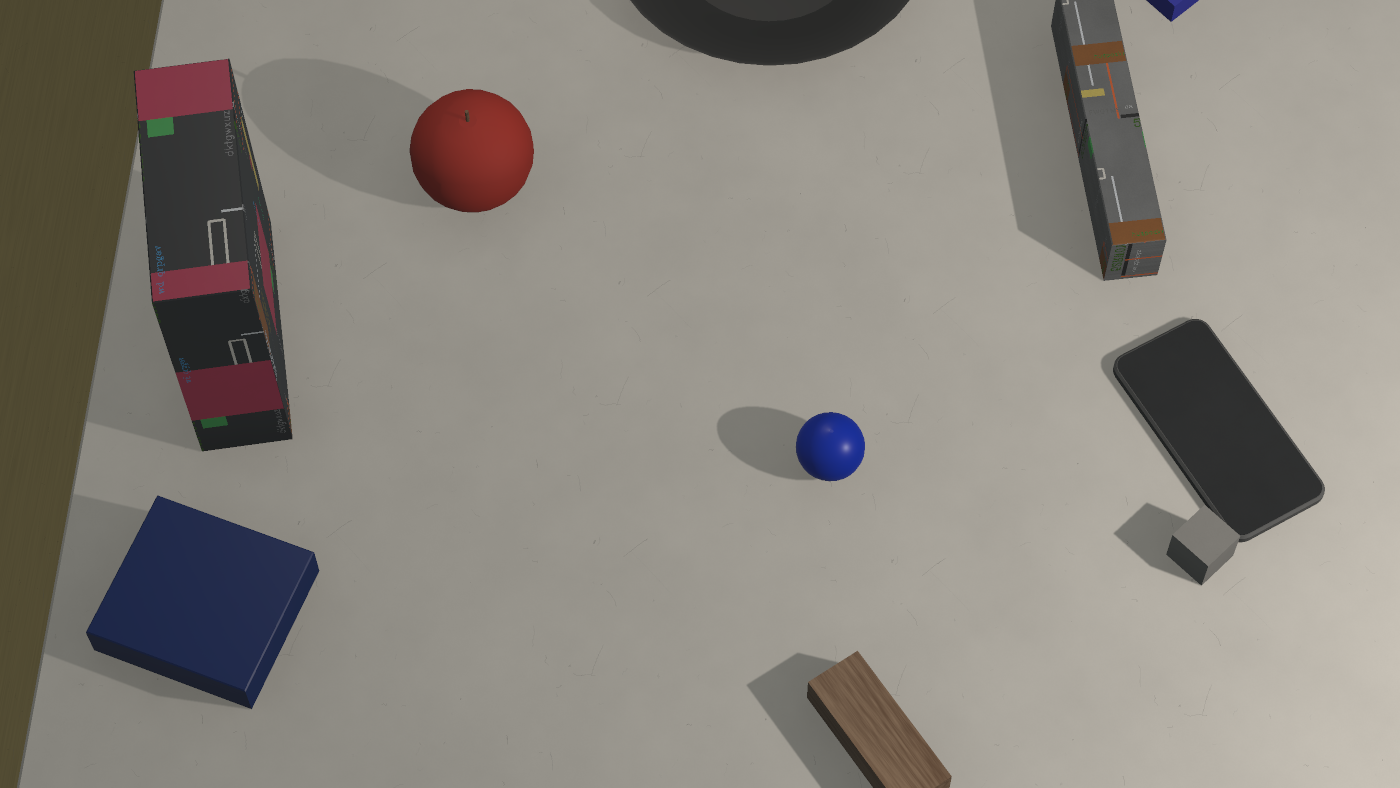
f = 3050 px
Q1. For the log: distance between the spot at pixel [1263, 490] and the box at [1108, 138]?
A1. 25 cm

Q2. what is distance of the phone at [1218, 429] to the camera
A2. 190 cm

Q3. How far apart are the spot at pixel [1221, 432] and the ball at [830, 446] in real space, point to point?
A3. 25 cm

